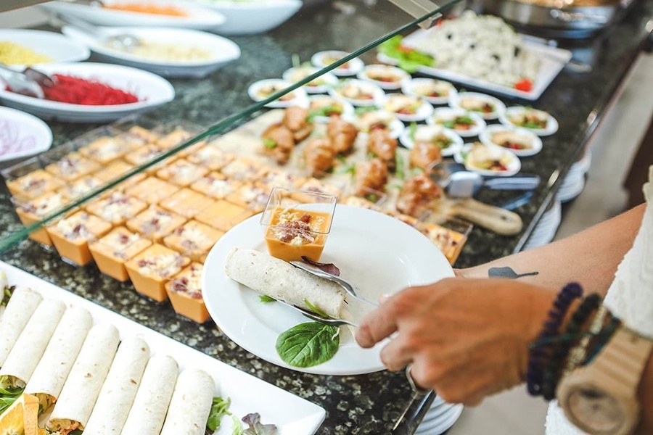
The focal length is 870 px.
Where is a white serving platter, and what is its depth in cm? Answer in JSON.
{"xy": [540, 81], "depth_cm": 172.3}
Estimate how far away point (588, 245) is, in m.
0.909
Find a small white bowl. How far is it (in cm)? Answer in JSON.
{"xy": [165, 36], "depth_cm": 134.7}
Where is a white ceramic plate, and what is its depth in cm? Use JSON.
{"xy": [356, 259], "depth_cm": 88.9}
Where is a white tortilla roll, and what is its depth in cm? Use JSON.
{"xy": [283, 281], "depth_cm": 83.2}
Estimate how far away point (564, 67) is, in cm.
184.8
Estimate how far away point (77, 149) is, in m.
1.168
